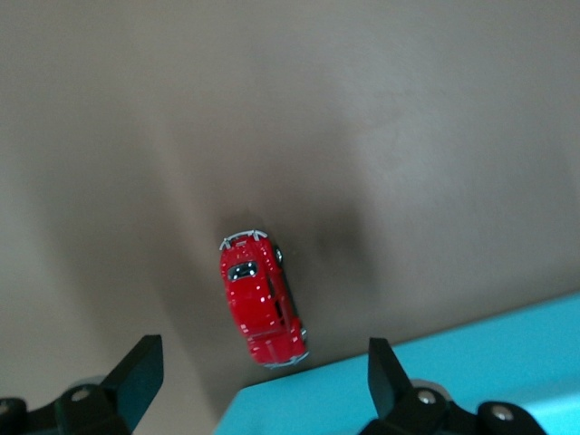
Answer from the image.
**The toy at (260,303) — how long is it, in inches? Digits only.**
4.3

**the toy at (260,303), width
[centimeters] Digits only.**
4.5

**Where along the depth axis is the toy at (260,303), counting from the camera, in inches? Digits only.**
9.6

